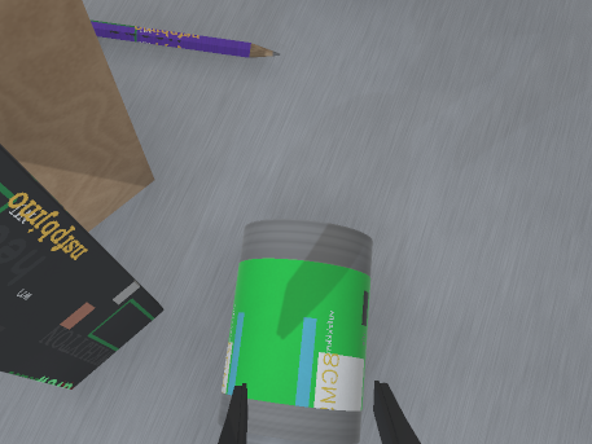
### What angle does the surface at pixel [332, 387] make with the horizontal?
24 deg

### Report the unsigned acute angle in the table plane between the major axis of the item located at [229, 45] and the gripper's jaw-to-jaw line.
8 deg

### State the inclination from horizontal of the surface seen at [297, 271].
12 deg

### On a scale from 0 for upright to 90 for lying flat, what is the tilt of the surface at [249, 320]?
40 deg

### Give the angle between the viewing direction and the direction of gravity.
15 deg

